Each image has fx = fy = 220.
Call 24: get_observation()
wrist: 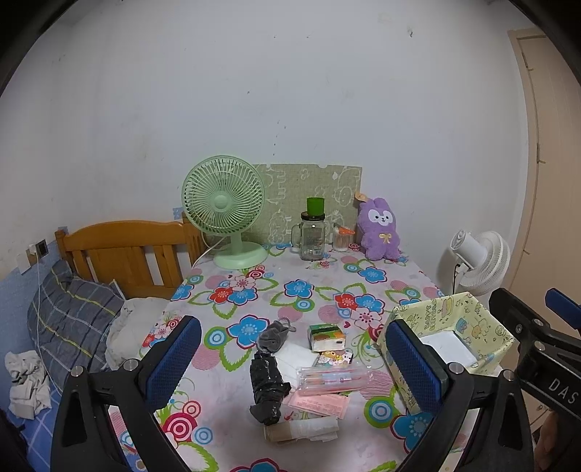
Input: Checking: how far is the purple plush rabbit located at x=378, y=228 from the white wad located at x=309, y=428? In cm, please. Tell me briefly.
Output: 60.2 centimetres or so.
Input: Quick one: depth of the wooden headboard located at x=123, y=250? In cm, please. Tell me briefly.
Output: About 75.1 centimetres from the camera.
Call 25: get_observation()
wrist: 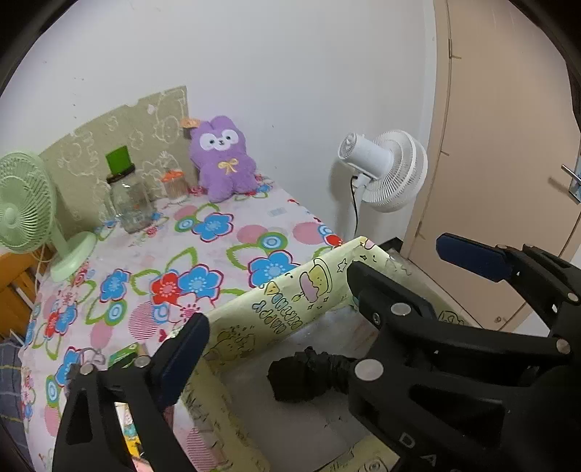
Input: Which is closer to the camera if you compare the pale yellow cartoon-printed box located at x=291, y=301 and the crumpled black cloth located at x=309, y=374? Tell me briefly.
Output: the crumpled black cloth
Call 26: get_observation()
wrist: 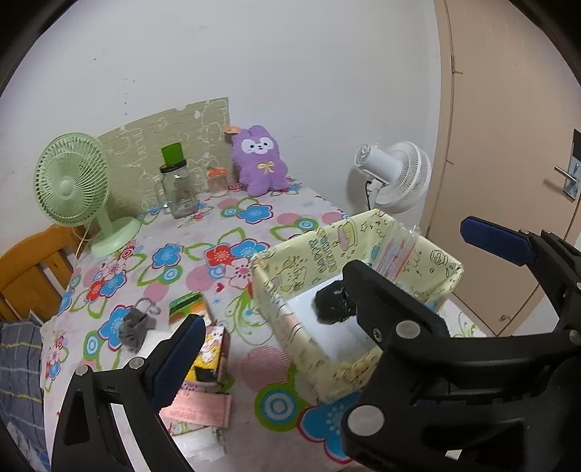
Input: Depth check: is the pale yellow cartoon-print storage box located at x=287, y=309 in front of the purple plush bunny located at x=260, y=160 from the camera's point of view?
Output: yes
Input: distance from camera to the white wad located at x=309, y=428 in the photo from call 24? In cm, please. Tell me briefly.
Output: Roughly 22.0 centimetres from the viewpoint.
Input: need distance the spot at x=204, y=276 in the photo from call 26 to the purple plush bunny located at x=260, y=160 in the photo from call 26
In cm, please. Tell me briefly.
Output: Roughly 35.4 centimetres.
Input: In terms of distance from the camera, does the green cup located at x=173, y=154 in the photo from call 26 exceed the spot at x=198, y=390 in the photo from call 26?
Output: yes
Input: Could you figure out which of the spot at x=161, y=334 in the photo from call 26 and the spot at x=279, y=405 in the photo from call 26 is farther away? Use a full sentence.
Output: The spot at x=161, y=334 in the photo from call 26, it's more distant.
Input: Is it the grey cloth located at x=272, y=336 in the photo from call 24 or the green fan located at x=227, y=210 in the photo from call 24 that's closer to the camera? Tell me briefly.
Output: The grey cloth is closer.
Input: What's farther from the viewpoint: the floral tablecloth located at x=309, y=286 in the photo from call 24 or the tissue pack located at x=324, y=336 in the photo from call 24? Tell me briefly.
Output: The floral tablecloth is more distant.
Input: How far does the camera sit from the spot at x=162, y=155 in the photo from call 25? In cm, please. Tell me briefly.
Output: About 45.9 centimetres.
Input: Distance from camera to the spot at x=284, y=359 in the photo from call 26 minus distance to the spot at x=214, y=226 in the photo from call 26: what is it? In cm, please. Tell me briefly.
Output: I'd say -23.2 centimetres.
